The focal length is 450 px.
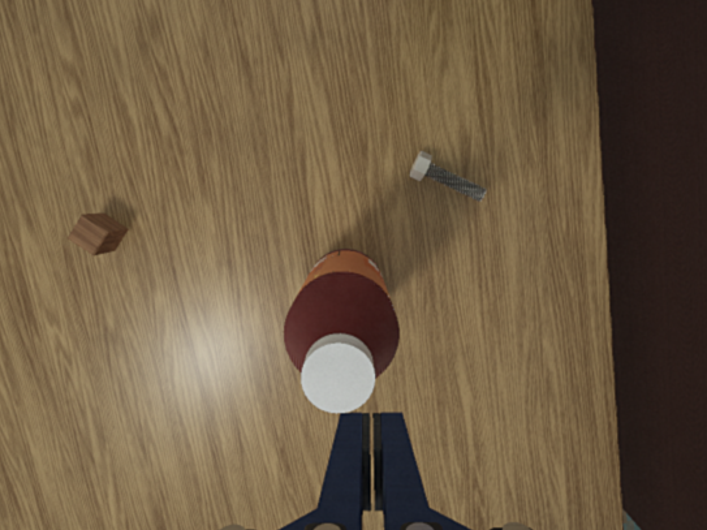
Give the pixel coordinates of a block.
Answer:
(98,233)

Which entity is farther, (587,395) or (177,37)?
(587,395)

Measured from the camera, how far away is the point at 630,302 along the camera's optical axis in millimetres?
842

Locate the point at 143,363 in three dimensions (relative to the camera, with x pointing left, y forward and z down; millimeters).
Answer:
(180, 386, 85)

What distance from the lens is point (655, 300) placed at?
0.767m

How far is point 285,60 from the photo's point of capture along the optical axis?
0.350 m

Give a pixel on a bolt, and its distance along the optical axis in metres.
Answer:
(444, 177), 0.350 metres

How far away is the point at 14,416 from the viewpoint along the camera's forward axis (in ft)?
1.289

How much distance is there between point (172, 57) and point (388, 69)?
0.167 metres

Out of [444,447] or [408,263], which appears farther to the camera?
[444,447]

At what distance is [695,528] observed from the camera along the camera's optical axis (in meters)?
0.743

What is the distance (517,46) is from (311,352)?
0.301 metres

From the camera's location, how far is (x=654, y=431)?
0.824 meters

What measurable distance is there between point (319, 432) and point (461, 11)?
0.365 metres

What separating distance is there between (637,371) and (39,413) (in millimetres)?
944

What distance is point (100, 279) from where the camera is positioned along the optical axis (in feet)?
1.231

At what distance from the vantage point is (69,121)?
1.171ft

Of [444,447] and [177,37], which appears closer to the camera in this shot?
[177,37]

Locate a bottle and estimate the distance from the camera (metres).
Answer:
[345,313], 0.212 metres

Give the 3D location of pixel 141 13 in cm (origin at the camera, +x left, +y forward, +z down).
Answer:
(16.0, 34.6, -19.0)
